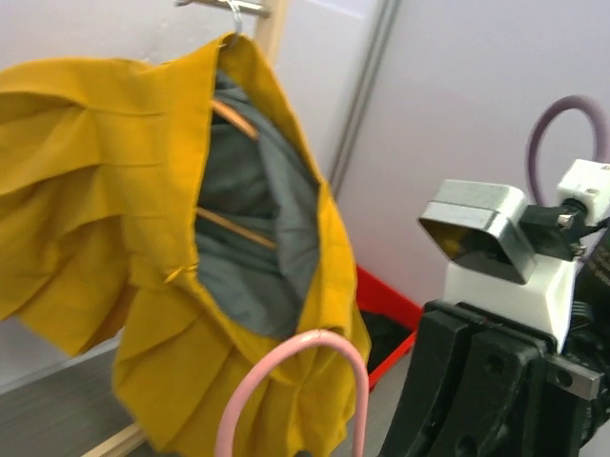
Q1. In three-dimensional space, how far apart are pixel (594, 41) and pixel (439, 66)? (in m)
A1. About 0.250 metres.

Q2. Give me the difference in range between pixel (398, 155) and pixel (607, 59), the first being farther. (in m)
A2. About 0.323 metres.

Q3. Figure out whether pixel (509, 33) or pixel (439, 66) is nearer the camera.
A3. Pixel (509, 33).

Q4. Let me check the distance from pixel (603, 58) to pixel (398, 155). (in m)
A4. About 0.408 metres.

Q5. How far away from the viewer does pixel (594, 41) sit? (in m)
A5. About 0.566 metres.

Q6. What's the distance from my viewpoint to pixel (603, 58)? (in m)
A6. About 0.566 metres.

